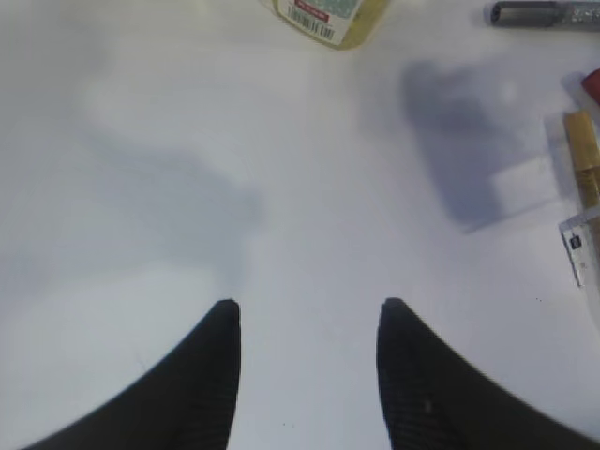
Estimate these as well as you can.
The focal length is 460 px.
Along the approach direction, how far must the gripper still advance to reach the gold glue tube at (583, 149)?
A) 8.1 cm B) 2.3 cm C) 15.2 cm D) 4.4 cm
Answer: C
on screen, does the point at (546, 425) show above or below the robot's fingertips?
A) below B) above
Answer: A
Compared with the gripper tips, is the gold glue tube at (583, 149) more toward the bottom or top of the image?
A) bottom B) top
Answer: B
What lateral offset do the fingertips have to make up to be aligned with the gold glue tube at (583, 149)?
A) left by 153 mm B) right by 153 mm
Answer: B
